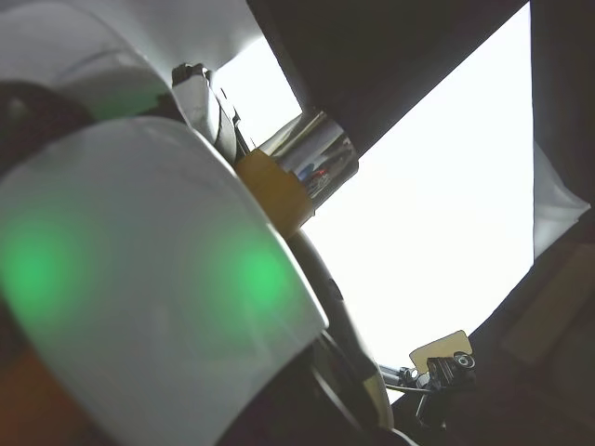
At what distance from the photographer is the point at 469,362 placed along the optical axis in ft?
0.993

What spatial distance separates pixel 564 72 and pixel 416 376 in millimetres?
486

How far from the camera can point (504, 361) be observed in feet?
5.207

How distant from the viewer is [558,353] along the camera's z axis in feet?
5.073

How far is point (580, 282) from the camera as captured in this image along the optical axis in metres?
1.604

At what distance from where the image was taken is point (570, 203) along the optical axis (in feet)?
1.923

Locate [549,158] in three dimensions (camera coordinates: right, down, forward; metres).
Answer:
(0.436, -0.167, 0.544)

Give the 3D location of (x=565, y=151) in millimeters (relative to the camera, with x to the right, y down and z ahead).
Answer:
(452, -174, 528)

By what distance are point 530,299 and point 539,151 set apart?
4.669 ft

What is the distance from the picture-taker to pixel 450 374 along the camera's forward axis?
305 mm

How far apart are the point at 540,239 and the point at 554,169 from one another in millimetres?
142

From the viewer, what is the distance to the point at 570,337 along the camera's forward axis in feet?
5.091

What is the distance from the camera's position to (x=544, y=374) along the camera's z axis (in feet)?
5.049

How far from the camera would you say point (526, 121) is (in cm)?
45.6

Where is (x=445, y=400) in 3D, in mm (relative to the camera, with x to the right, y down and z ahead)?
(139, 154, 309)
